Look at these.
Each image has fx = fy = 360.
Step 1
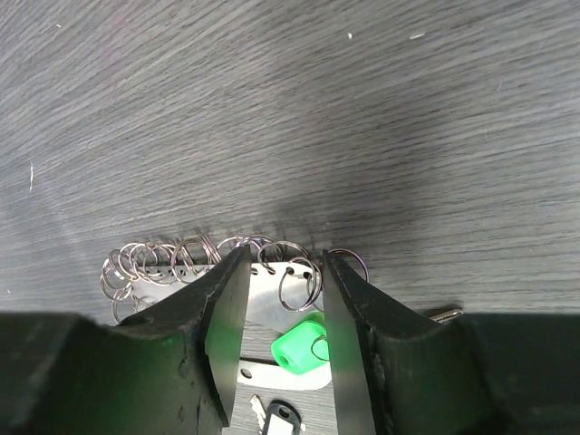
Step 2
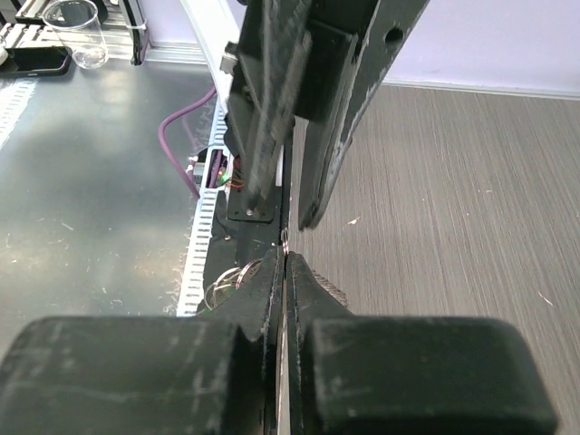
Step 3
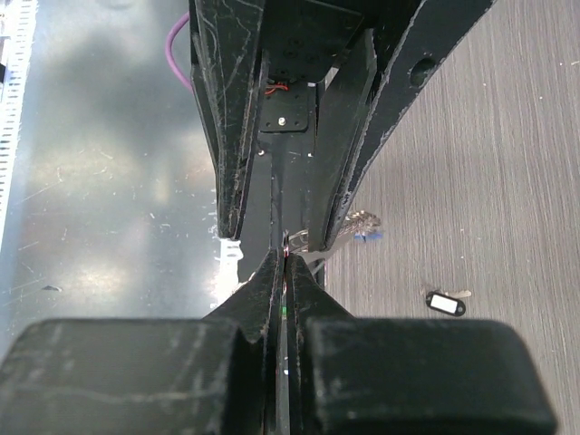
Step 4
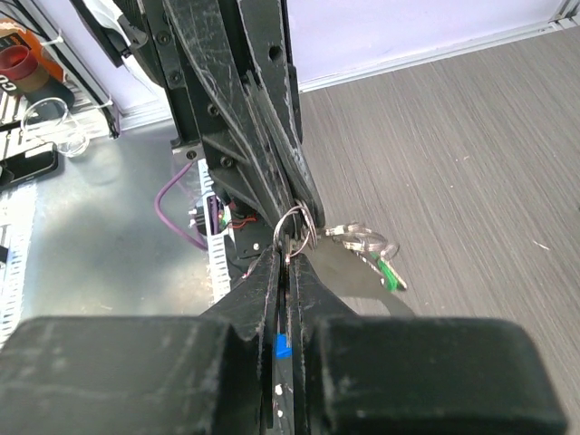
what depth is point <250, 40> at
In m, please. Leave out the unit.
0.156

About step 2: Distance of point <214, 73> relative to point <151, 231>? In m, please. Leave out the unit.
0.239

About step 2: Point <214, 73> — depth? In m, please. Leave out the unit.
0.453

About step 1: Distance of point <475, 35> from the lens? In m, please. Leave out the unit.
0.102

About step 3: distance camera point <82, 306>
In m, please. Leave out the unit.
0.484

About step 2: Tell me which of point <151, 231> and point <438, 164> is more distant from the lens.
point <438, 164>

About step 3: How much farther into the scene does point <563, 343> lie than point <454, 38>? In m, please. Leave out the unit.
0.309

